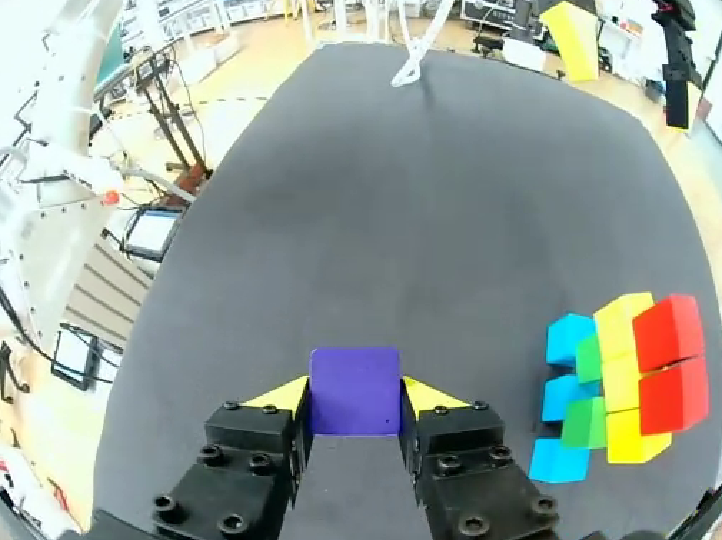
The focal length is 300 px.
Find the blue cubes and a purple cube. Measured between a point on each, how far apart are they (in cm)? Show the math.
Blue cubes: at (568, 340), depth ~ 16.7 cm
Purple cube: at (355, 390), depth ~ 8.7 cm
Gap across the image ~ 13.9 cm
Depth gap = 16.7 - 8.7 = 8.0 cm
Straight-line distance = sqrt(gap across the image**2 + depth gap**2) = sqrt(13.9**2 + 8.0**2) = 16.0 cm
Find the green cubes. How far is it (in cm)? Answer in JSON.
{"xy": [585, 423], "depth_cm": 12.1}
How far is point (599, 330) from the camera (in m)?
0.132
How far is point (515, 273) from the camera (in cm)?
22.2
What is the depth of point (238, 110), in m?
1.644
